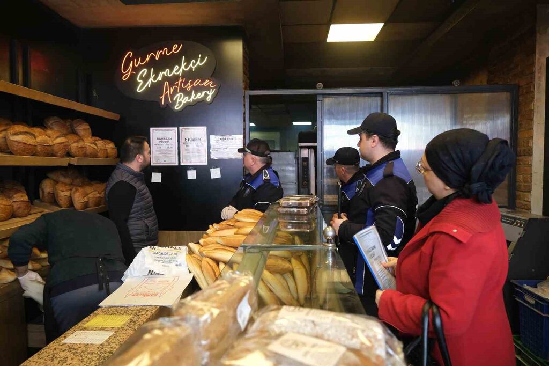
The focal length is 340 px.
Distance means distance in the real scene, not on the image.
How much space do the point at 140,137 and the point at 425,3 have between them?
3270 millimetres

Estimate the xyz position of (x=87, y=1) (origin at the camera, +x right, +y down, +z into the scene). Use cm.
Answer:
(-178, -172, 323)

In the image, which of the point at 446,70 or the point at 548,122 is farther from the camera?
the point at 446,70

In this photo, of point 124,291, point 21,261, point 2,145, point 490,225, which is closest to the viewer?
point 490,225

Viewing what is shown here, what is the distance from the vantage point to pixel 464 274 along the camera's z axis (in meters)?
1.06

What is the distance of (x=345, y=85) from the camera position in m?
7.07

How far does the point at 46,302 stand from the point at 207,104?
102 inches

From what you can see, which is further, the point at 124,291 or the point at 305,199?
the point at 305,199

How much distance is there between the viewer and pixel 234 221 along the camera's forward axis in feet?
6.94

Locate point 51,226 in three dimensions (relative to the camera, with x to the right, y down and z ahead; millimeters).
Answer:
(-1319, 259, 2014)

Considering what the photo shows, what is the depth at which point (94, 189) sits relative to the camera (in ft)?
11.1

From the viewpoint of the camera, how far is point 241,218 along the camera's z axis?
6.93 ft

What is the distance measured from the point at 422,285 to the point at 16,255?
2.21 m

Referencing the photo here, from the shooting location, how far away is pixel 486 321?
46.6 inches

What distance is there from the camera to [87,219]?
2.12 meters

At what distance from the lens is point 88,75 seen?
13.1 feet

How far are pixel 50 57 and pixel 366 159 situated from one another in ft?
10.8

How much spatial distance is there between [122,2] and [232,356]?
129 inches

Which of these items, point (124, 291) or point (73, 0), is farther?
point (73, 0)

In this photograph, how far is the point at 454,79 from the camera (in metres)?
5.93

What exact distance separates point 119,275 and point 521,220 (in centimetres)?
290

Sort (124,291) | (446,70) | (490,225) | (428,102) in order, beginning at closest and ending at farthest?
(490,225)
(124,291)
(428,102)
(446,70)

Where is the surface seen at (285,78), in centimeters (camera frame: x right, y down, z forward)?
(22, -208, 679)
